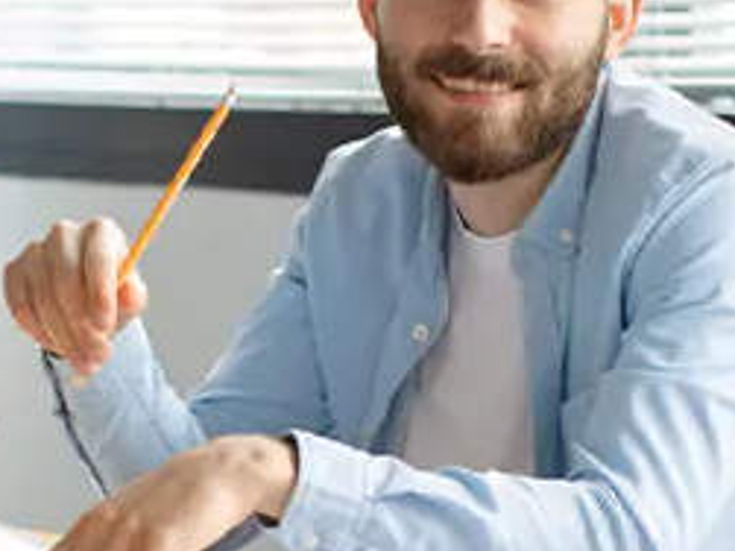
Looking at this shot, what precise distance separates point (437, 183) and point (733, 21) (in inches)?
42.5

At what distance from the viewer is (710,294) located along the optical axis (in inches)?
78.8

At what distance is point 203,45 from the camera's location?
3833 millimetres

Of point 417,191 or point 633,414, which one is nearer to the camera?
point 633,414

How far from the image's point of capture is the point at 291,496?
5.60 ft

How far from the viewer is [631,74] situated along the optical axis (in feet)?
7.43

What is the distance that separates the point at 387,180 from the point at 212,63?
158 cm

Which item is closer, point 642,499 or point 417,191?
point 642,499

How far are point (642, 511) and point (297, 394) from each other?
543 millimetres

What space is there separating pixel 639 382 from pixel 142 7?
211cm

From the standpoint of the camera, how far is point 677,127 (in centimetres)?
211

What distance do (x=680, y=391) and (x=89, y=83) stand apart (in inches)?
86.0

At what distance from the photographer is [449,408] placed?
219 centimetres

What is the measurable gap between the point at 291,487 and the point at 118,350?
432mm

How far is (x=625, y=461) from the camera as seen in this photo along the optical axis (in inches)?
74.0

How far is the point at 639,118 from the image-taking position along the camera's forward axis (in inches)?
83.7

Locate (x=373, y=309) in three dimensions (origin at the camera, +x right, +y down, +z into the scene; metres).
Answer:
(0.00, 0.03, 2.23)

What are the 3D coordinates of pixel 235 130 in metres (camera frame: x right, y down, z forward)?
(-0.18, -0.20, 3.66)

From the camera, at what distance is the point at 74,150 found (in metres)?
3.91

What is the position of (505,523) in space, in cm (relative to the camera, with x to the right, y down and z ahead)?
(9, 16, 174)
